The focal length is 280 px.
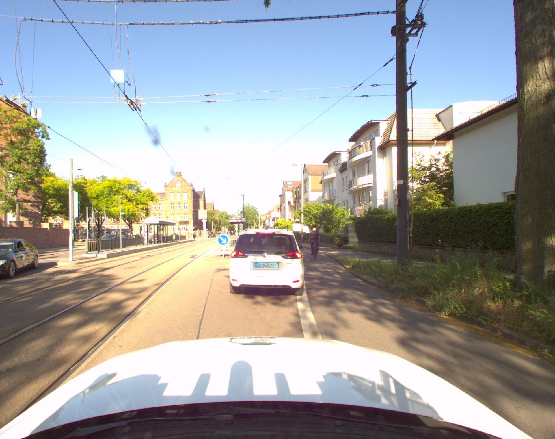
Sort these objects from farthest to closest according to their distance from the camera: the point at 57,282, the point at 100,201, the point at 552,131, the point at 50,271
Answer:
the point at 100,201
the point at 50,271
the point at 57,282
the point at 552,131

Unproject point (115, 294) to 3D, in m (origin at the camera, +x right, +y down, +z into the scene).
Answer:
(-4.15, 1.89, 6.67)

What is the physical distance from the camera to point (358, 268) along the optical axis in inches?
429

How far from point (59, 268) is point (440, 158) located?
1106 inches

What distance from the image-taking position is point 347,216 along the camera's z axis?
34101 millimetres

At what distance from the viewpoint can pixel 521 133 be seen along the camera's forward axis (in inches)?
204

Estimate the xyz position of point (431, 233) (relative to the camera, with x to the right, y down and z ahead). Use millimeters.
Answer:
(6364, 589, 12516)

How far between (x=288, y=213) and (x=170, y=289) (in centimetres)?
6061

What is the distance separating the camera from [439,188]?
761 inches

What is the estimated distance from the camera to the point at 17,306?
551 cm

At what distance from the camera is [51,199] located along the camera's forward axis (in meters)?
56.7

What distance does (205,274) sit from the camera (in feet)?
32.5

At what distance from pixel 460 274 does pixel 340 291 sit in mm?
2625

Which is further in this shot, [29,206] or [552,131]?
[29,206]

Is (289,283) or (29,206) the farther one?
(29,206)

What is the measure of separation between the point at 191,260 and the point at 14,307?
959cm

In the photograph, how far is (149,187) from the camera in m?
55.1

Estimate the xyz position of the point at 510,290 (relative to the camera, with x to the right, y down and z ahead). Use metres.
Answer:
(3.79, 1.16, 5.00)

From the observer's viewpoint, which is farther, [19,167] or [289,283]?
[19,167]

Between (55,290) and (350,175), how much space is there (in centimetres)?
2907

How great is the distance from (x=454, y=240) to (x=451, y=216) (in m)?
0.90

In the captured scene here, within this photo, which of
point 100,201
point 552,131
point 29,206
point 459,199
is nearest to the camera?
point 552,131

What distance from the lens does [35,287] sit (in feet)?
24.7
